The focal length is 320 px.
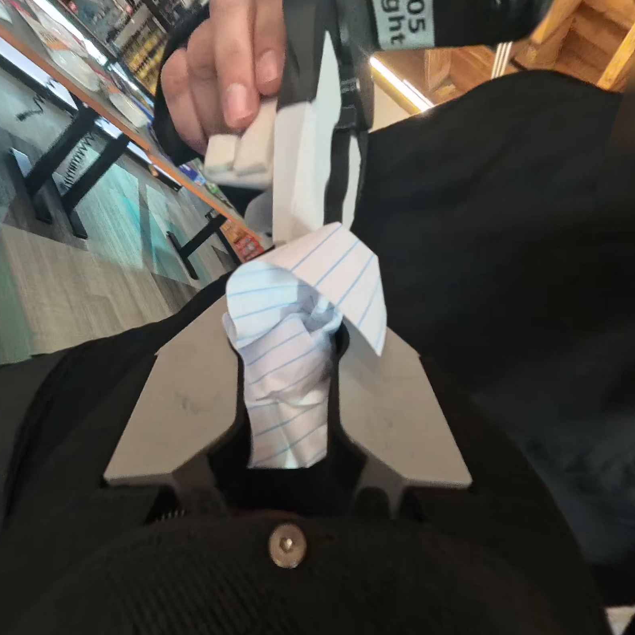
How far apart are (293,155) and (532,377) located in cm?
18.6

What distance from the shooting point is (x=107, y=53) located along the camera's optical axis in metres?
2.525

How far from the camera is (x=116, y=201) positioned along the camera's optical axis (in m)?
2.392

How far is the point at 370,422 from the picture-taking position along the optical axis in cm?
7.5

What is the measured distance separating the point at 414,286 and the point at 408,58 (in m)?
4.045

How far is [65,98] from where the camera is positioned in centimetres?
261.6

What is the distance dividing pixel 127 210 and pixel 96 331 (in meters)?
1.461

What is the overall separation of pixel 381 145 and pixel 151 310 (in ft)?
6.328

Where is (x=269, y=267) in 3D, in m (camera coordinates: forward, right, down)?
(0.089, -0.014, -0.014)

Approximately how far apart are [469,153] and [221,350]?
10.41 inches

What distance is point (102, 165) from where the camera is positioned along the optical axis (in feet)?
5.810

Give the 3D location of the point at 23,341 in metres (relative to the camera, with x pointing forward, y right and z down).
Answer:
(1.103, -1.095, 0.089)

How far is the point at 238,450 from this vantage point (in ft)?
0.236

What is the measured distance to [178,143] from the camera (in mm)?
194

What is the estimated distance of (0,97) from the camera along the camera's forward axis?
195.0cm

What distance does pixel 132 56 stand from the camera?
9.552ft

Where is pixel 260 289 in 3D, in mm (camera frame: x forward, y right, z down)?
(92, -17, -8)

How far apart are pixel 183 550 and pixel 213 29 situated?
0.203 metres
